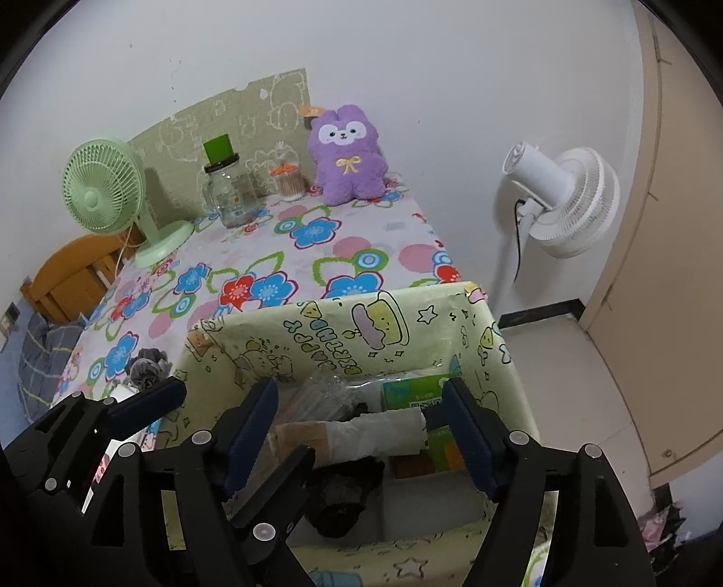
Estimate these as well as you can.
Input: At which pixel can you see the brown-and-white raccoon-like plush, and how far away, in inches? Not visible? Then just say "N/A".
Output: N/A
Input: If I'm looking through this camera, how far away is the purple plush? Use a full sentence. Not visible? Then just say "N/A".
Output: The purple plush appears at a camera distance of 17.5 in.
Input: Locate a yellow-green cartoon-print box and estimate the distance from the camera (inches). Not visible? Then just say "N/A".
Output: <362, 316>, 6.7 in
